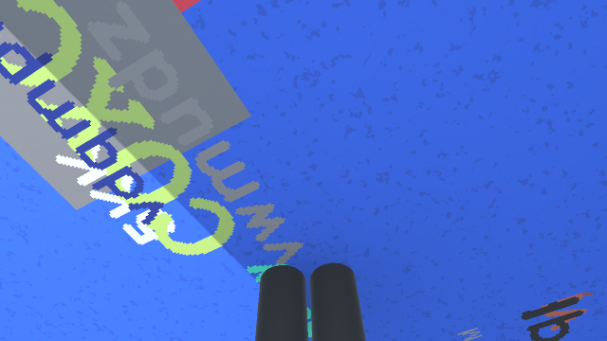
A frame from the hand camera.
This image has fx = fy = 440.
Operator: The surface at column 362, row 98 is how far from the surface at column 373, row 211? Reply in plain English.
Robot: The actual distance between the surface at column 373, row 211 and the surface at column 362, row 98 is close to 0.9 in.
Operator: If I drew a straight line from the surface at column 119, row 80 to the surface at column 412, row 130, how long would it be? Reply in plain English.
Robot: The surface at column 119, row 80 and the surface at column 412, row 130 sit about 1.9 in from each other.
Operator: Where along the depth axis is the surface at column 362, row 98, counting from the camera? Reply in plain English.
Robot: The estimated depth of the surface at column 362, row 98 from the camera is 2.7 in.
Operator: distance camera the surface at column 119, row 80
Reply in plain English.
Robot: Along the camera's viewing axis, the surface at column 119, row 80 is 2.7 in out.
Operator: Tell me how far into the scene the surface at column 373, row 211 sits, measured from the camera. Reply in plain English.
Robot: The estimated depth of the surface at column 373, row 211 from the camera is 3.2 in.
Operator: Let me know the depth of the surface at column 209, row 96. Reply in plain English.
Robot: In this image, the depth of the surface at column 209, row 96 is roughly 2.7 in.
